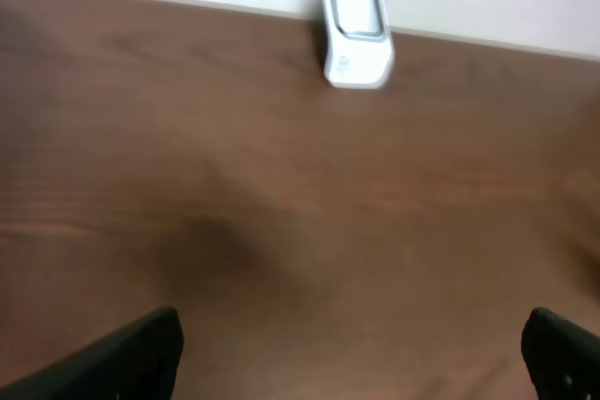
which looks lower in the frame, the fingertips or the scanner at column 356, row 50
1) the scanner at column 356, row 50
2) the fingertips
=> 2
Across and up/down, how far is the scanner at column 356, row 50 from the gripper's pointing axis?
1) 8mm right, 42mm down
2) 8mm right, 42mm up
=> 2
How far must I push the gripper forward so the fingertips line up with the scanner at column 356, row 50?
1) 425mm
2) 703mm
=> 1
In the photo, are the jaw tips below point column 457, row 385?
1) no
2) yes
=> 1
